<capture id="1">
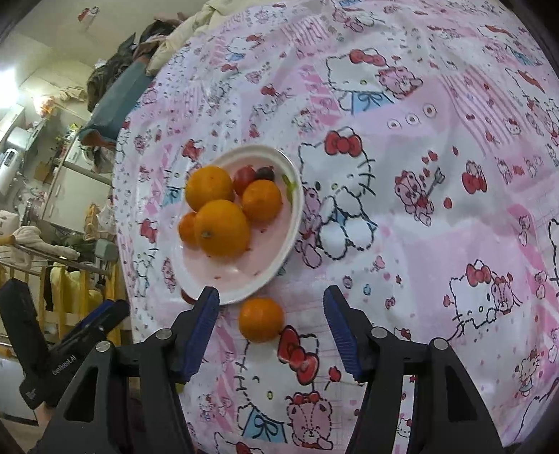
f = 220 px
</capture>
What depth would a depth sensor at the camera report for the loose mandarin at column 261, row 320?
17.6 centimeters
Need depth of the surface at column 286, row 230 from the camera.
21.8 centimeters
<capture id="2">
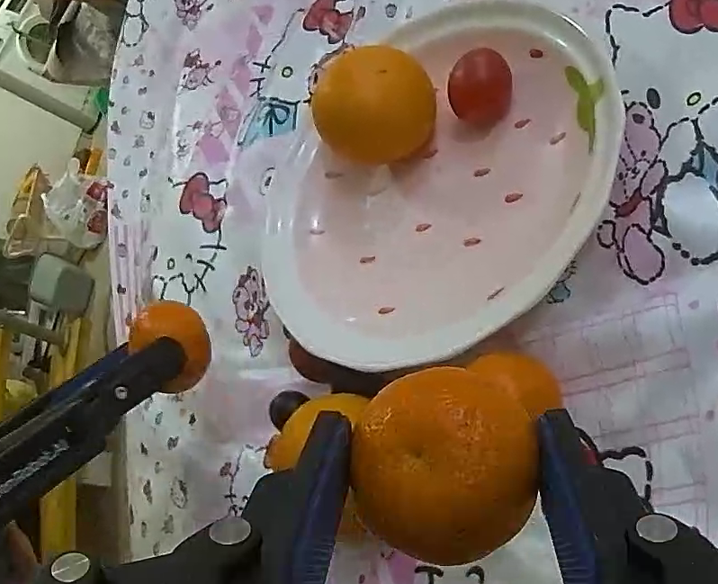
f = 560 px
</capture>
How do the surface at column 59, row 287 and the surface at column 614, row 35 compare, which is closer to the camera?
the surface at column 614, row 35
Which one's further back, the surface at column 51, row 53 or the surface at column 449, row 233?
the surface at column 51, row 53
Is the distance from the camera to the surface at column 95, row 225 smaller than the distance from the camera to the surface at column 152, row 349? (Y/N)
N
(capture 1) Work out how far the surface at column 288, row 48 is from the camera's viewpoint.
29.4 centimeters
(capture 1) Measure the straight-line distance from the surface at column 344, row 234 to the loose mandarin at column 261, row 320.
10.3 centimeters
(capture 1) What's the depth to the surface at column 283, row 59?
29.2 centimeters
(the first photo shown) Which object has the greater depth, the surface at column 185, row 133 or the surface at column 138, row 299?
the surface at column 185, row 133
